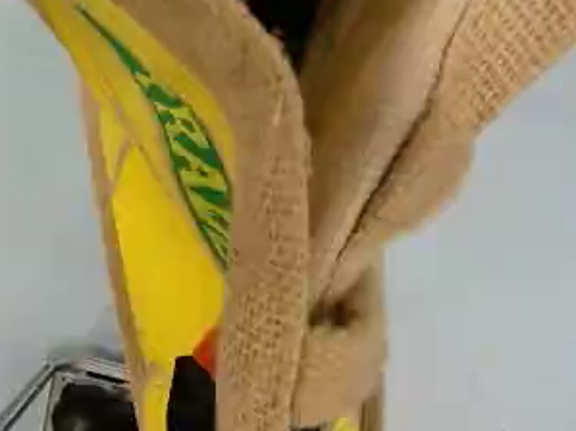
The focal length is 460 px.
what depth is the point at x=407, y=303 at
85.2 cm

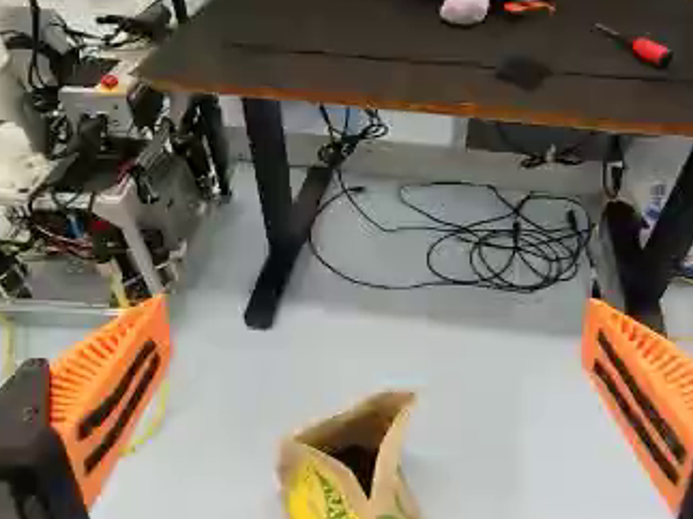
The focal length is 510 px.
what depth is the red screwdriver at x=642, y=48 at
75.2 cm

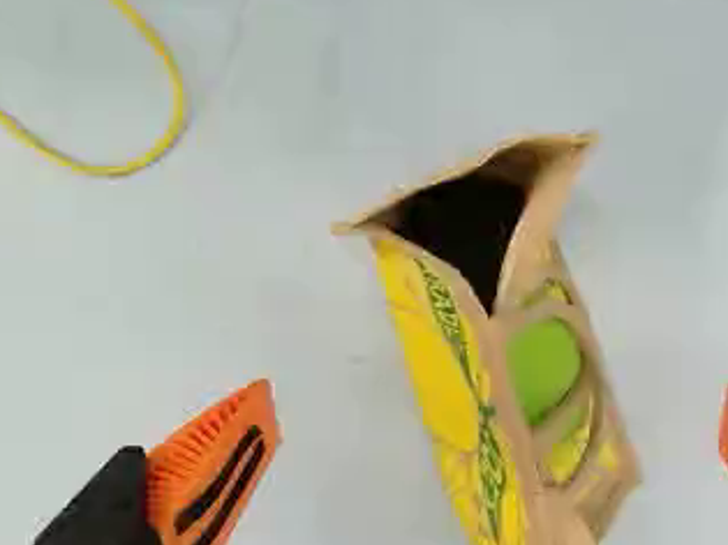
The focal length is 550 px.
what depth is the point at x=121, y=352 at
80.3 cm

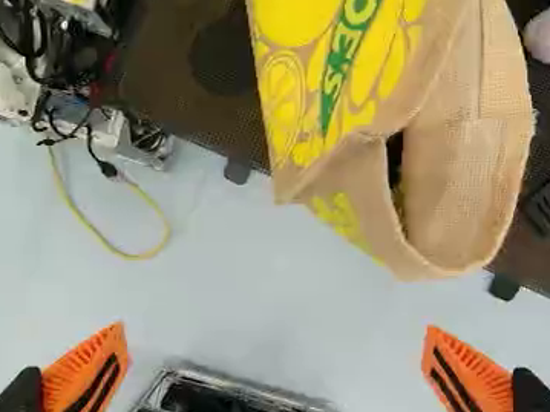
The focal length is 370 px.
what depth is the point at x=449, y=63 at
22.1 cm

